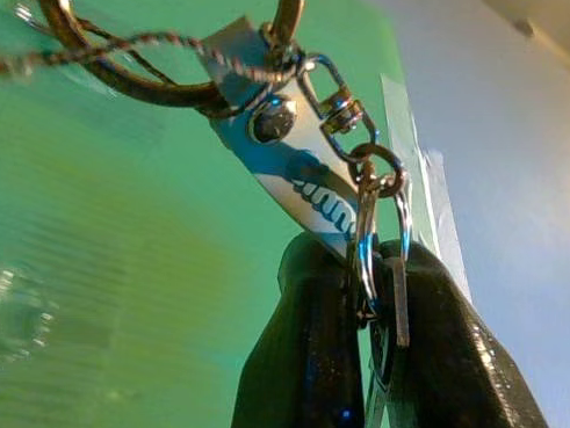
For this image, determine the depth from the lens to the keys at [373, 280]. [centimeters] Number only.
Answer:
7.6
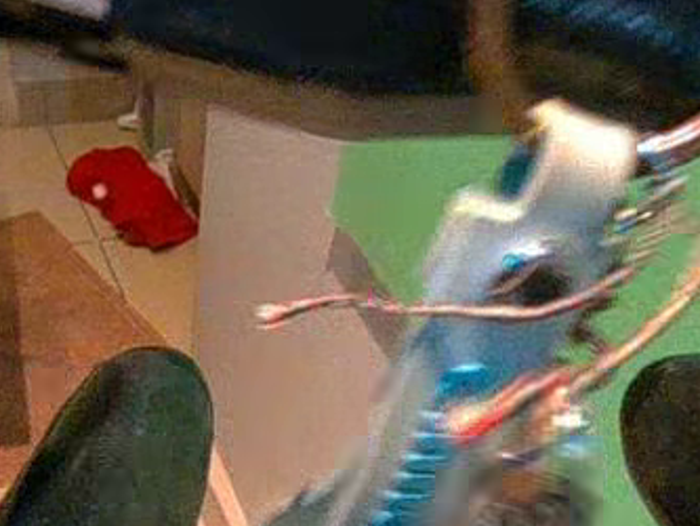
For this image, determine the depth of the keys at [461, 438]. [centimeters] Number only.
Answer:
8.7
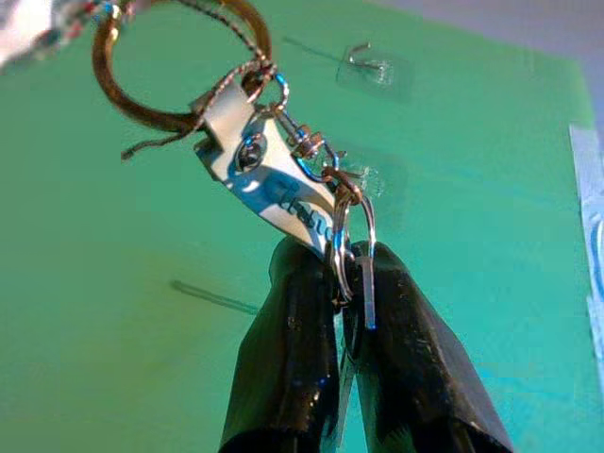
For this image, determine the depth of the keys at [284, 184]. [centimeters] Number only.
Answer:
7.9
